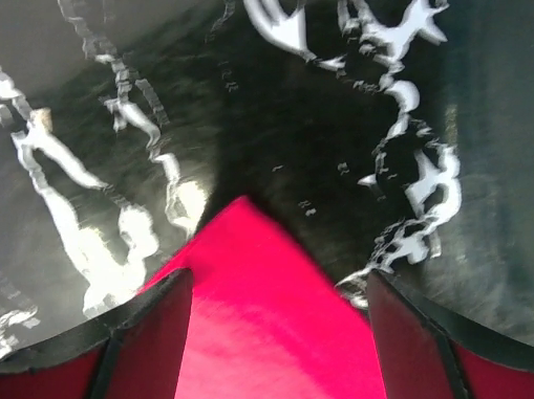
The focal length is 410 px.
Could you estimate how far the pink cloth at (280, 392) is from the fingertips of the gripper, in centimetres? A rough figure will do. 6 cm.
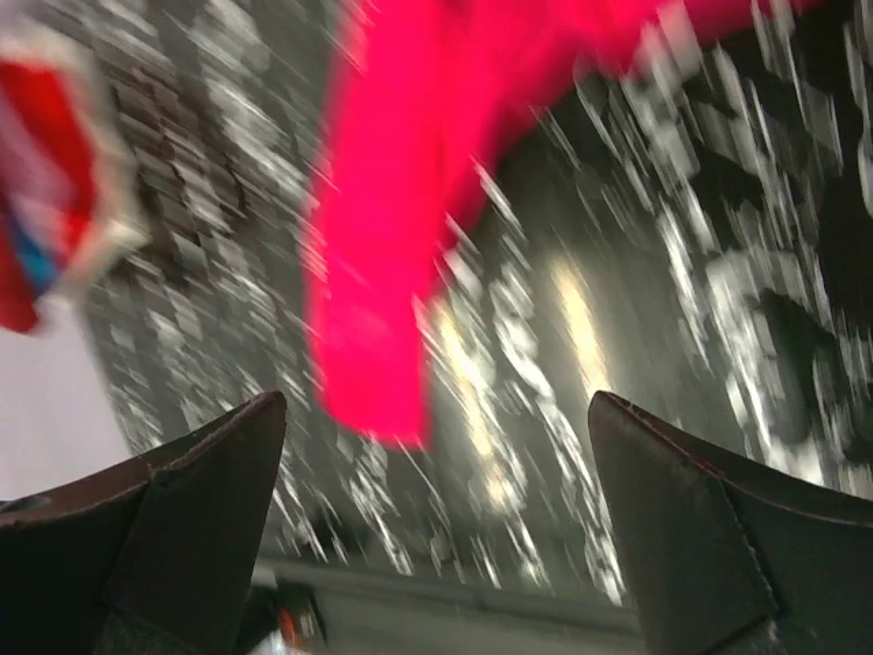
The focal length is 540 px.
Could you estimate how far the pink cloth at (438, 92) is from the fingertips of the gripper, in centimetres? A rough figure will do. 25 cm.
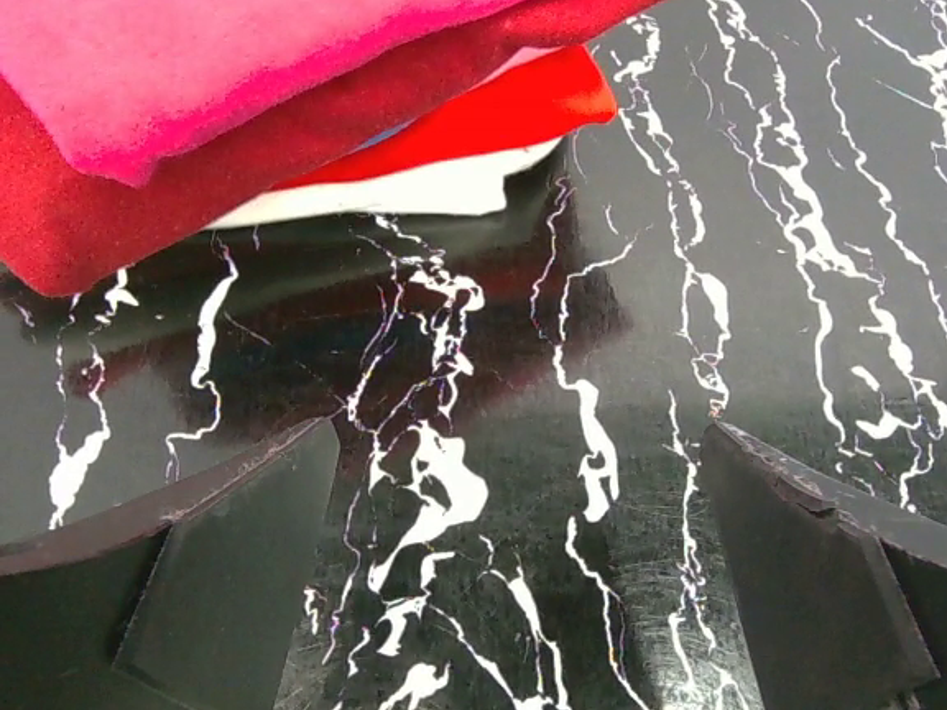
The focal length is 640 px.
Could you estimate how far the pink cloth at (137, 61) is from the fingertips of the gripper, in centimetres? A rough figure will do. 11 cm.
